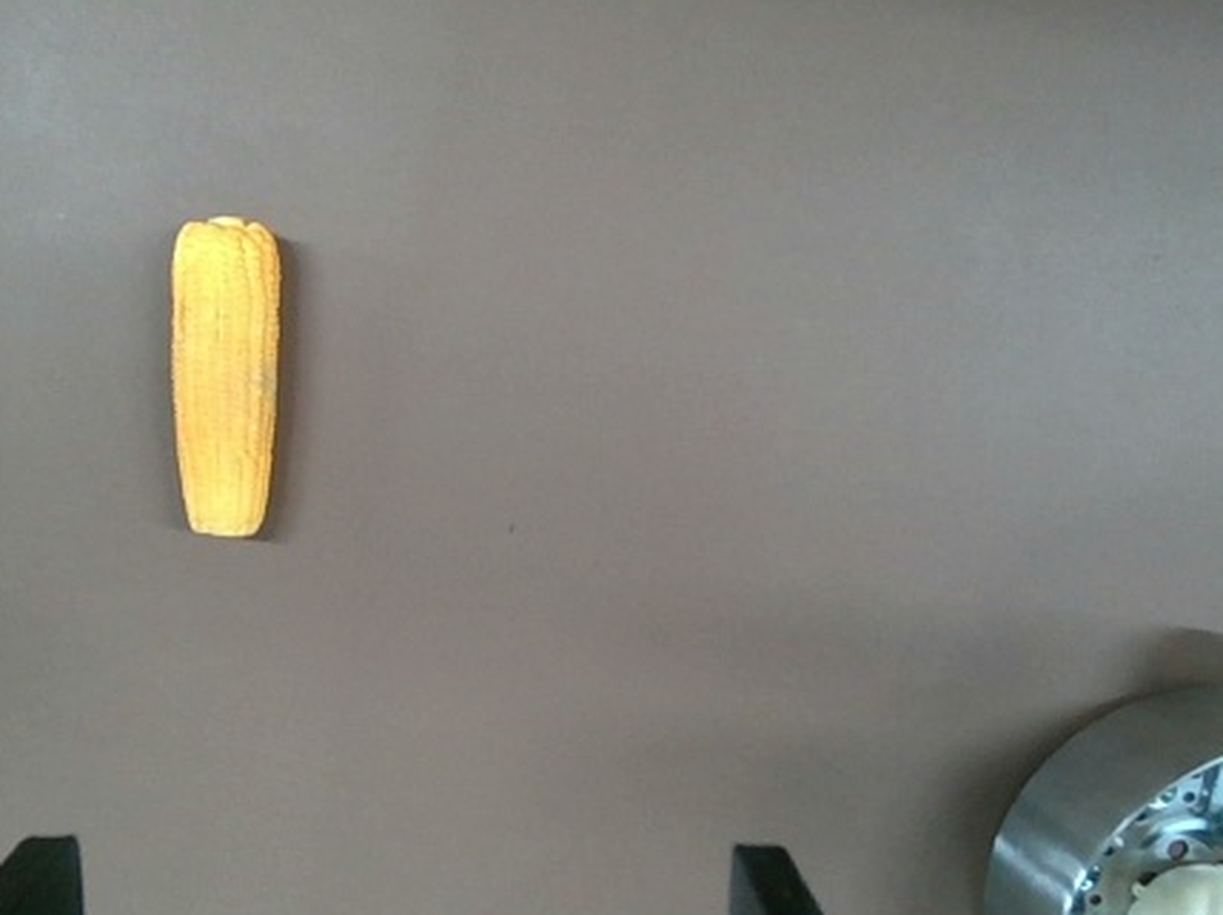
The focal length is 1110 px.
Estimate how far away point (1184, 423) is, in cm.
57.1
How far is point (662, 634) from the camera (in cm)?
58.6
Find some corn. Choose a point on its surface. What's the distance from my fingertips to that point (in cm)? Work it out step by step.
Where the fingertips would meet: at (416, 870), depth ≈ 16.4 cm
Corn: at (226, 257), depth ≈ 51.9 cm
Forward = object depth - fingertip depth = 51.9 - 16.4 = 35.5 cm
Right of the fingertips ≈ -11.3 cm
Down from the fingertips ≈ -15.9 cm
Total distance = sqrt(forward^2 + right^2 + down^2) = sqrt(35.5^2 + (-11.3)^2 + (-15.9)^2) = 40.5 cm
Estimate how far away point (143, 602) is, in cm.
58.3
